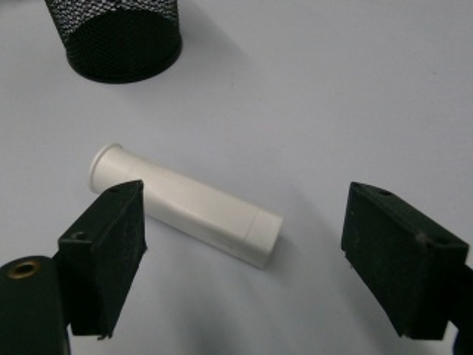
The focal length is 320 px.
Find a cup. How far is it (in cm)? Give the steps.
Location: (114, 33)
Endpoints: (62, 42), (181, 42)
Size in the image = 181 − 62 = 119 px
Actual size ≈ 7.7 cm
Depth = focal length × actual size ÷ size in the image = 320 × 7.7 ÷ 119 = 20.7 cm
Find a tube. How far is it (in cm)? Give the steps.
Location: (188, 206)
Endpoints: (92, 163), (273, 243)
Size in the image = √((273 − 92)² + (243 − 163)²) = 198 px
Actual size ≈ 9.0 cm
Depth = focal length × actual size ÷ size in the image = 320 × 9.0 ÷ 198 = 14.5 cm
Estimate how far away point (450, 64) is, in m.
0.229
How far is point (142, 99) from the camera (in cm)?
20.4
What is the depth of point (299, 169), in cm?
17.5
